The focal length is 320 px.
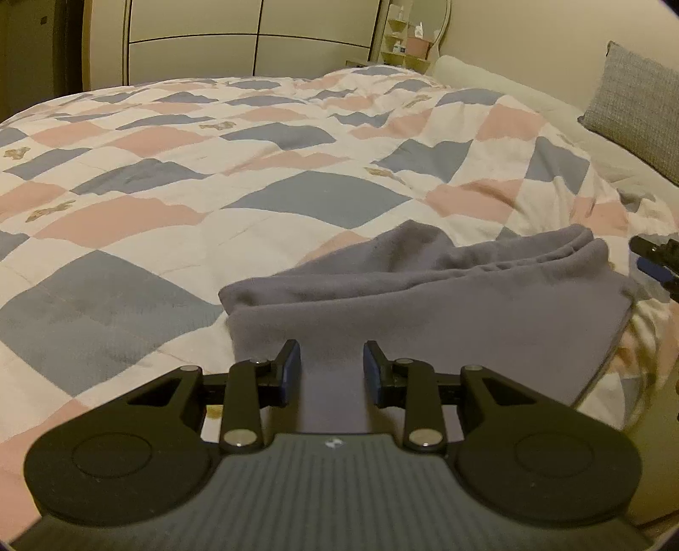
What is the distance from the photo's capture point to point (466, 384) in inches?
3.35

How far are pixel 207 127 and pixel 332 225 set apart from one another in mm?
422

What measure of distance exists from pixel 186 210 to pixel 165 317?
0.164m

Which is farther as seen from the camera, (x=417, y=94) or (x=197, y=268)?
(x=417, y=94)

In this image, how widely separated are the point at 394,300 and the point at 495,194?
370mm

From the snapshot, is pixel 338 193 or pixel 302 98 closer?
pixel 338 193

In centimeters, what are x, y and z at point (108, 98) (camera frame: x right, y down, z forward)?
(-75.5, -57.3, 73.2)

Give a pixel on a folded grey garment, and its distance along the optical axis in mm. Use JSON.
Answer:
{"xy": [445, 296], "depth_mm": 207}

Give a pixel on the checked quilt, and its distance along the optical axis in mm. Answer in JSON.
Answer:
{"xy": [169, 178], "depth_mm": 386}

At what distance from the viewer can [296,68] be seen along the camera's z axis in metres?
1.885

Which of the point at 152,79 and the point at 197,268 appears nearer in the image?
the point at 197,268

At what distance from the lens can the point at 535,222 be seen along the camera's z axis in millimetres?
408

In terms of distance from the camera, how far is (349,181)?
1.294ft

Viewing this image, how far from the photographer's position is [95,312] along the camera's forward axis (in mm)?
183

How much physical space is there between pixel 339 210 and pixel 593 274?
0.298 metres

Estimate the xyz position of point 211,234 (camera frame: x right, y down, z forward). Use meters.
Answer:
(-0.119, -0.036, 0.285)

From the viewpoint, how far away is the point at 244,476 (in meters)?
0.049

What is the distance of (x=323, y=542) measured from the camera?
0.035m

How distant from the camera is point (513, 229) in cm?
40.0
